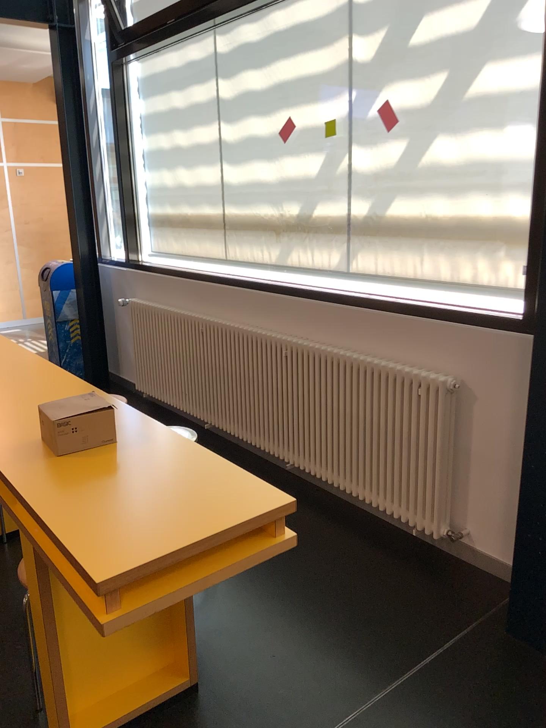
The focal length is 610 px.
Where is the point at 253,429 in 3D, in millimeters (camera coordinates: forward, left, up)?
(3750, 116, -454)

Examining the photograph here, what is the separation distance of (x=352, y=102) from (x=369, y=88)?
0.10 meters

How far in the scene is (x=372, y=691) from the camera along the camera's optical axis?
78.9 inches

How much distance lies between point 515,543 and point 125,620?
1.50 metres

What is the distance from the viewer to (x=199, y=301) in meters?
4.12

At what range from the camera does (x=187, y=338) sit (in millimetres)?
4152

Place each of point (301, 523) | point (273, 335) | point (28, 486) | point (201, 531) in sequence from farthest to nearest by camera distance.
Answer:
point (273, 335) > point (301, 523) > point (28, 486) > point (201, 531)

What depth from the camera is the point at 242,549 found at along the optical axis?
1.39 m

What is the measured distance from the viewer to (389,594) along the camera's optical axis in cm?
249

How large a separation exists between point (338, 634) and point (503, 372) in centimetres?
119

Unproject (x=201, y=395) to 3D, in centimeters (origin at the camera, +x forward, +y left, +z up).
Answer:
(417, 48, -27)

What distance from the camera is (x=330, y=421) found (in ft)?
10.3

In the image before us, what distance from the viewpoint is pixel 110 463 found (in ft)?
5.42

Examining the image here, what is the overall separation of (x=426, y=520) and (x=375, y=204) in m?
1.55

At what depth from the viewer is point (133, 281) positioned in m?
4.68

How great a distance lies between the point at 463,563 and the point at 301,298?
1547 mm

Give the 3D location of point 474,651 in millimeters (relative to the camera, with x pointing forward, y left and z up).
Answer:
(2170, -727, -1056)

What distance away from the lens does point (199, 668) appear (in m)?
2.13

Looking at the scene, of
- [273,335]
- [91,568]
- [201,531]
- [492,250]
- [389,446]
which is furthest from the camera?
[273,335]

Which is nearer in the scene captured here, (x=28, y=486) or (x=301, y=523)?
(x=28, y=486)

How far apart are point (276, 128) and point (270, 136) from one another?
6 cm

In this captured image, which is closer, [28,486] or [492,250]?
[28,486]

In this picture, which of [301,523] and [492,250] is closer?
[492,250]
